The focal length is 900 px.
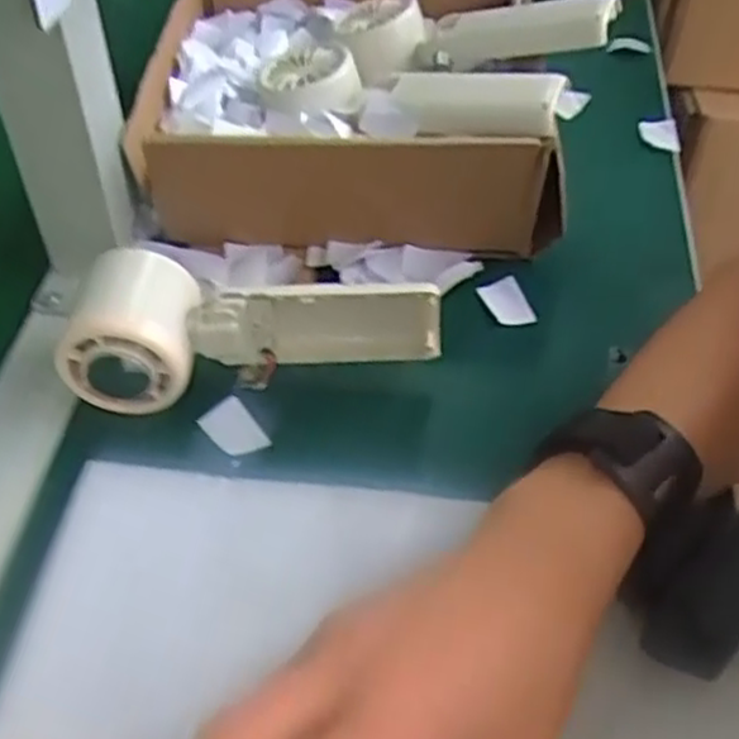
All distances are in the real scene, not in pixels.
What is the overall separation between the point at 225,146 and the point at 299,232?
6.5 centimetres

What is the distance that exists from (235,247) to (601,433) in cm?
23.9

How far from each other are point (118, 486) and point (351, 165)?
0.605 ft

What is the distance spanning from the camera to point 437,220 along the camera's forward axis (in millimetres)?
461

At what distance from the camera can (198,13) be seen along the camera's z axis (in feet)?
1.77

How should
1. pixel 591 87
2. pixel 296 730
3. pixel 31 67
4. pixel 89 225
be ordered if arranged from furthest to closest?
pixel 591 87 → pixel 89 225 → pixel 31 67 → pixel 296 730

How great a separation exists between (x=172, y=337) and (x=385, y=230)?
0.445 ft

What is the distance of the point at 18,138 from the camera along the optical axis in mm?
407

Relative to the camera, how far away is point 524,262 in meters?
0.48

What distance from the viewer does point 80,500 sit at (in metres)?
0.37

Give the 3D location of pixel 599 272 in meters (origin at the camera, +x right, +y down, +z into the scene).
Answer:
(0.127, -0.054, 0.495)

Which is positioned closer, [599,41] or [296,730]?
[296,730]

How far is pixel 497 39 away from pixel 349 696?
370mm

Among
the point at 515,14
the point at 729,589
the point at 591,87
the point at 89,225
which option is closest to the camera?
the point at 729,589

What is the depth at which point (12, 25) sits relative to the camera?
1.178 feet

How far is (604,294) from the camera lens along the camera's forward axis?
0.48 meters

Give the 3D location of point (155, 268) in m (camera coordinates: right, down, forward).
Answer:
(-0.095, -0.044, 0.398)

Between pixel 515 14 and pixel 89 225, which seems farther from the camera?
pixel 515 14

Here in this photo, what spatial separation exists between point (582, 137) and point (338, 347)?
0.945 feet

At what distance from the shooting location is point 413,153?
0.43 meters

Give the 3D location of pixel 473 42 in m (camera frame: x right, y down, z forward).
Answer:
(0.057, -0.180, 0.495)

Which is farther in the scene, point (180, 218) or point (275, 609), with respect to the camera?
point (180, 218)

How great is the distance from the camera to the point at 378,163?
0.43m
